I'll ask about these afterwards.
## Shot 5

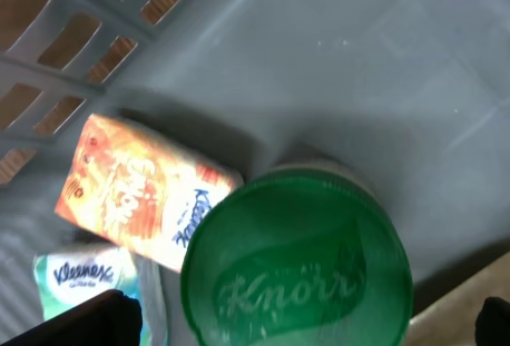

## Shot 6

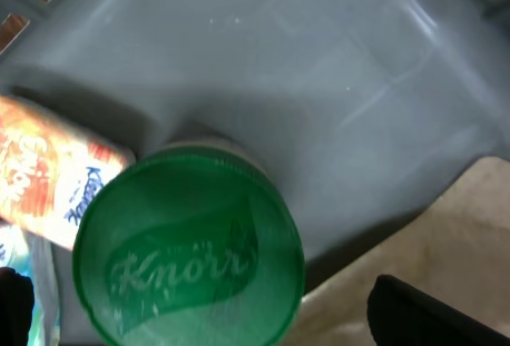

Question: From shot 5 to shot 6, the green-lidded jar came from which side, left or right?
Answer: Right

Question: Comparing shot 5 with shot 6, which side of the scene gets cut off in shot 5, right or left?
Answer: Right

